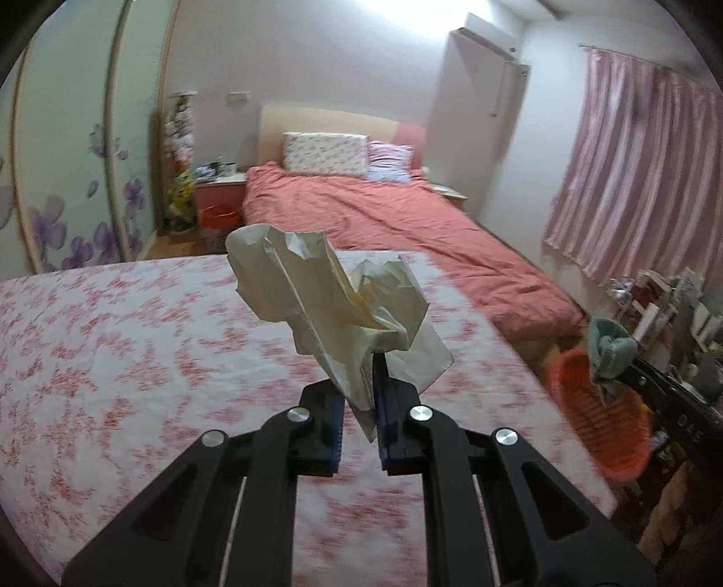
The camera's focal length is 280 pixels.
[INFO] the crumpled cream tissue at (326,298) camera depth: 9.9 cm
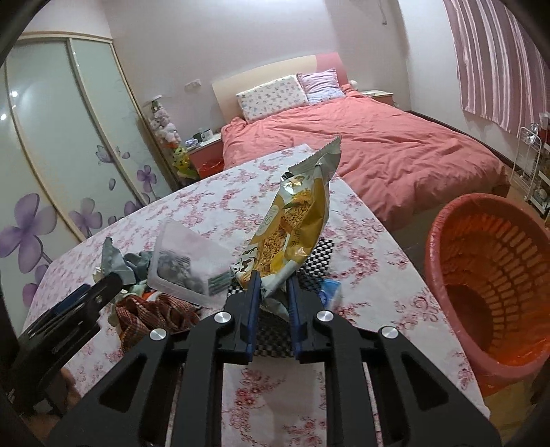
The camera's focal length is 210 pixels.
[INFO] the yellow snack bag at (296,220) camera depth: 14.1 cm
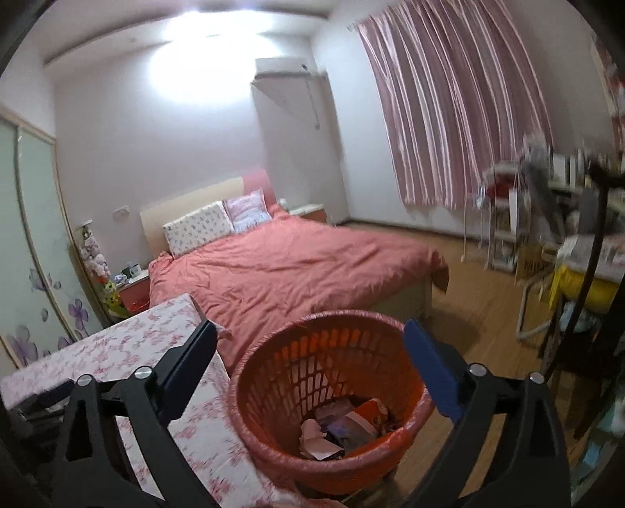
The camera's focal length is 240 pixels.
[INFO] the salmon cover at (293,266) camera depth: 127.3 cm
